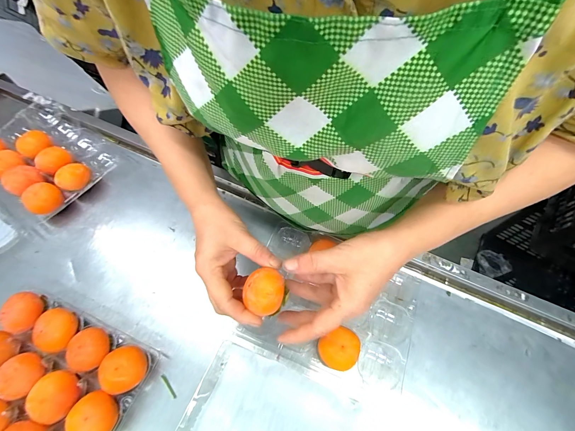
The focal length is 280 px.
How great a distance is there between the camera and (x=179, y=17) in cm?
16.2

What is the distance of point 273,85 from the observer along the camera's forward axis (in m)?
0.152

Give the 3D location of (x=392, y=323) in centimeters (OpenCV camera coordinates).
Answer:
(14.6, 14.9, 38.0)

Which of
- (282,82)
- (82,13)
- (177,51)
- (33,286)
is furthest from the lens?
(33,286)

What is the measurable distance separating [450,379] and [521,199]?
25.3 centimetres

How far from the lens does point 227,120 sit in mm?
193

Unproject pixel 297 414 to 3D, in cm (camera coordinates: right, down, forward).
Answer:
(1.2, 23.3, 32.2)

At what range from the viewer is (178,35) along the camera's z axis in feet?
0.575

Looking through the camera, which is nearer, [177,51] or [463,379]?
[177,51]

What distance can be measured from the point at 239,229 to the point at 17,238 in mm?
384

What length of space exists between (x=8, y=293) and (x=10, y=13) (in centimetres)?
105.9

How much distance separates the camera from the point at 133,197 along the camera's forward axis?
474 millimetres

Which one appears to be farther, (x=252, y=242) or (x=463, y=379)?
(x=463, y=379)

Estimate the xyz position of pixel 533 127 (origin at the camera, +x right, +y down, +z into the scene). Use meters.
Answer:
(0.166, -0.060, 0.186)

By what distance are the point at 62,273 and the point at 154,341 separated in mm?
184

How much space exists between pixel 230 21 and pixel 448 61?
108 mm

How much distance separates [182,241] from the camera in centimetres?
43.9

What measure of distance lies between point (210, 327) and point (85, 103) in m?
0.986

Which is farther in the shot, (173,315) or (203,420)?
(173,315)

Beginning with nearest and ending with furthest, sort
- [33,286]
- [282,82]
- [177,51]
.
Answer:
[282,82]
[177,51]
[33,286]

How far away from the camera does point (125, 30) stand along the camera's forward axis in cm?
20.3

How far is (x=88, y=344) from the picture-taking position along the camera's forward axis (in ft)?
1.085

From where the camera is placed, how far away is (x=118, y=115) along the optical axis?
0.945 m
